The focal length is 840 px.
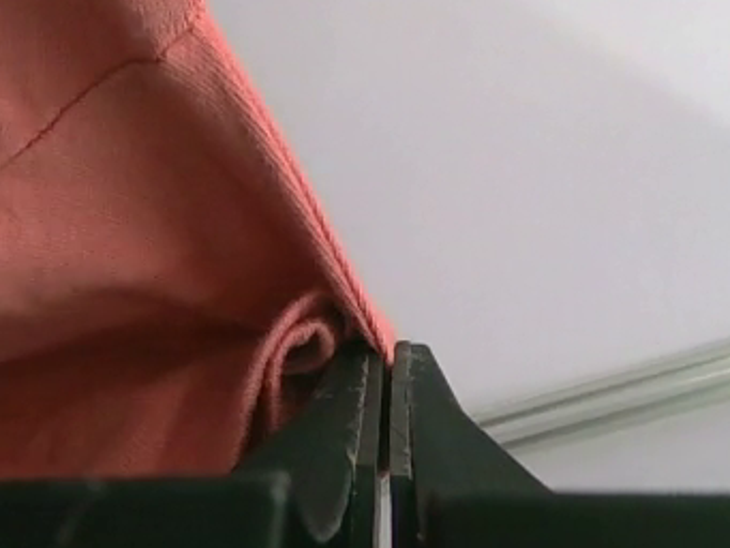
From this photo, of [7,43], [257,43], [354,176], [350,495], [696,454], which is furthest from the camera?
[696,454]

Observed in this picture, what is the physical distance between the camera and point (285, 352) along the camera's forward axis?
0.137 meters

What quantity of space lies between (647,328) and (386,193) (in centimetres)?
23.3

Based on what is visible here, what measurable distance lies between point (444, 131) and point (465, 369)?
0.640ft

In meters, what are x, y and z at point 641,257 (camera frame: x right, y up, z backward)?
(0.199, 0.012, -0.595)

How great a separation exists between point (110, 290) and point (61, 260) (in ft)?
0.034

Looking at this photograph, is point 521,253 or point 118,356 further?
point 521,253

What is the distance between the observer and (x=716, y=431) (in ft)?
2.050

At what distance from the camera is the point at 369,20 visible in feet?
1.619

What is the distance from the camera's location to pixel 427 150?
21.31 inches

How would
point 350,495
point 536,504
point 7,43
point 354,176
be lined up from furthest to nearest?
point 354,176 → point 7,43 → point 350,495 → point 536,504

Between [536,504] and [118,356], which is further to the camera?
[118,356]

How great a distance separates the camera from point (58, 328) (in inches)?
6.36

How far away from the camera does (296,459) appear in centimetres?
9.2

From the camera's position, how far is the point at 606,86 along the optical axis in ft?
1.722

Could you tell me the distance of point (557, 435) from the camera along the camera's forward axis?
645 mm

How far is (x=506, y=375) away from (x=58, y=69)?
53.1 centimetres

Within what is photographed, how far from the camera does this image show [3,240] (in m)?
0.156

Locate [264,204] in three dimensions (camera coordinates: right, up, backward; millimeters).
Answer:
(-17, 12, -145)

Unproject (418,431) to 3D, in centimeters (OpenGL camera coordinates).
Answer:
(0.6, -1.9, -9.9)

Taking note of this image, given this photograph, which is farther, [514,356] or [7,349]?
[514,356]

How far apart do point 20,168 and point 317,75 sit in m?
0.370

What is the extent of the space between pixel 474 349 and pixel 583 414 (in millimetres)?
102
